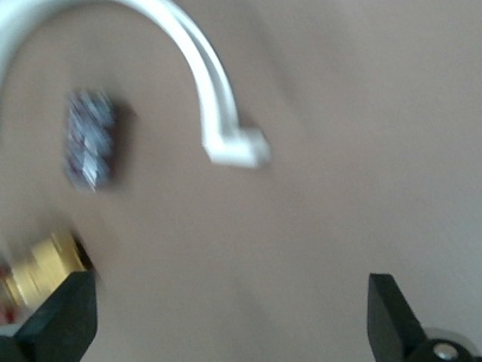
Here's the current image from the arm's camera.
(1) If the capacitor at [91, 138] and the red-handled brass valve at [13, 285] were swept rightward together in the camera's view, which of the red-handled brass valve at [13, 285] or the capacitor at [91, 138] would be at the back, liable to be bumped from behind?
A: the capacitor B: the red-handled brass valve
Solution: B: the red-handled brass valve
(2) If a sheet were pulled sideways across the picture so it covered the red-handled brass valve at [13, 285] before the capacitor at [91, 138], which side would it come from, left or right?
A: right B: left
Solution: B: left
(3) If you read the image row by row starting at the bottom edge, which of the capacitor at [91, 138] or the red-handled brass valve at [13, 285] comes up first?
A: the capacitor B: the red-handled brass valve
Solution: B: the red-handled brass valve
